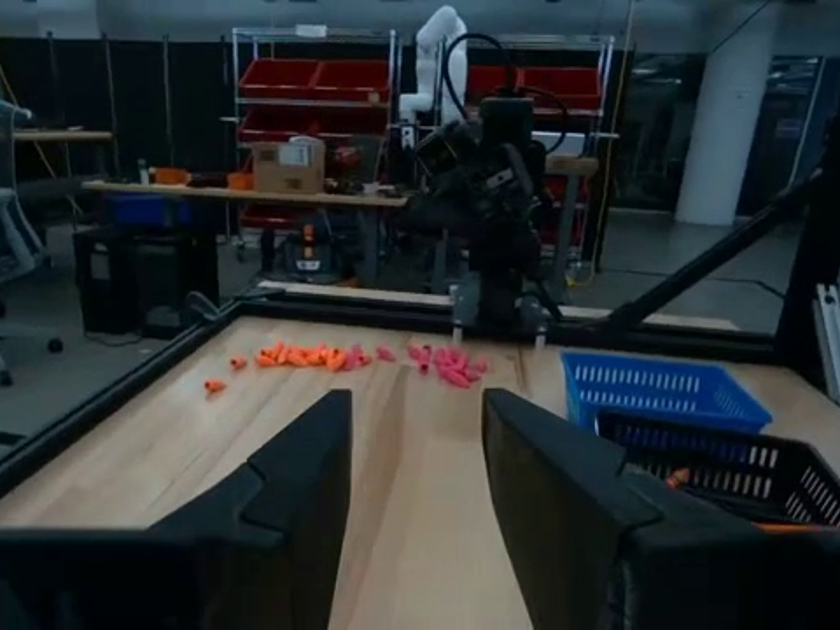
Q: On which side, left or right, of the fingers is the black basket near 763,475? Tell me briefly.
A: Right, as far as I can tell.
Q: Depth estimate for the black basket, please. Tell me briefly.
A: Looks like 43.0 cm.
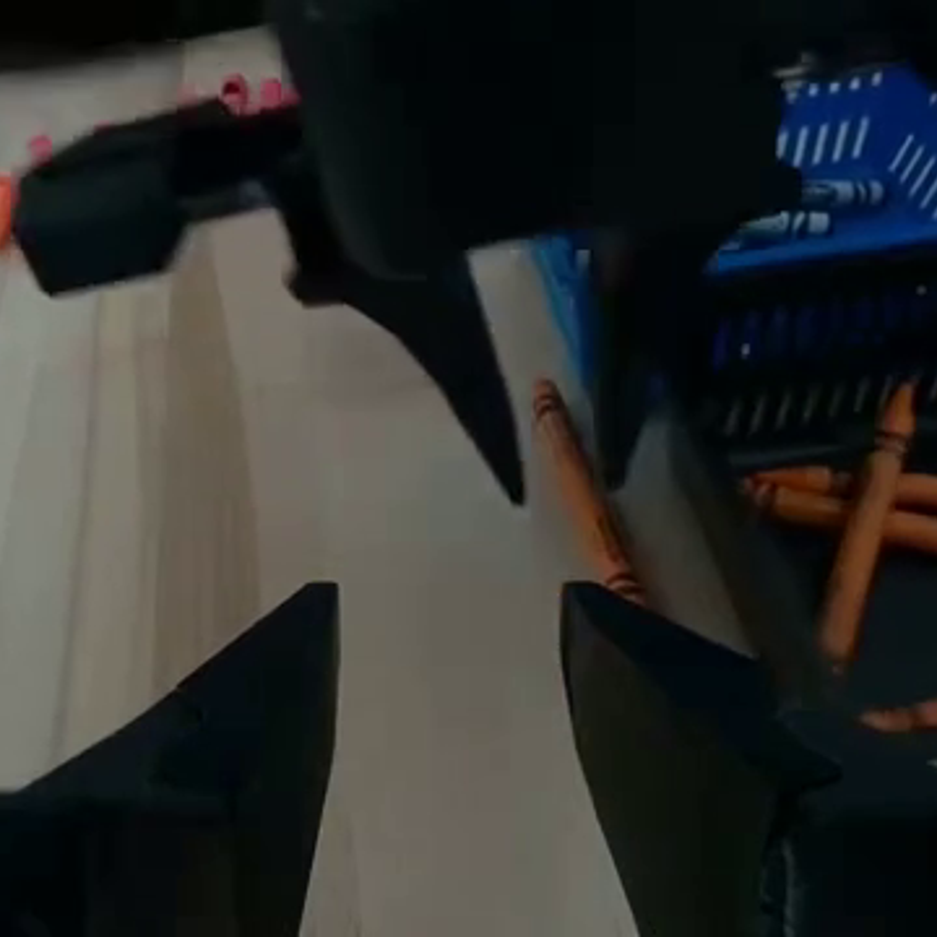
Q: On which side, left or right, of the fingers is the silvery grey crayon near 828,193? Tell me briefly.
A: Right, as far as I can tell.
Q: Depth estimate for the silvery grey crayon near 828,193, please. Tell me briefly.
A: Looks like 26.9 cm.
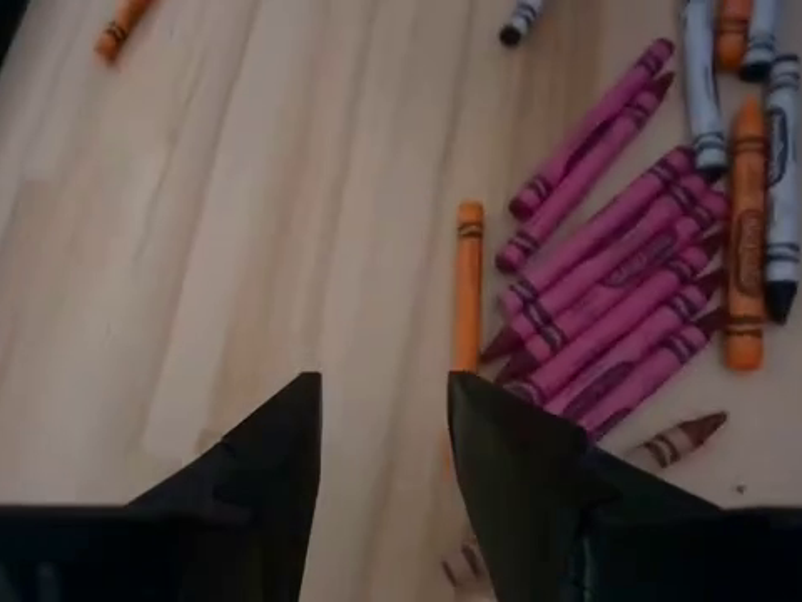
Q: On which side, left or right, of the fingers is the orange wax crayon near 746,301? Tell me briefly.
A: Right, as far as I can tell.
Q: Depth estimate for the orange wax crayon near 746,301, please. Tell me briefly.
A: Looks like 15.8 cm.
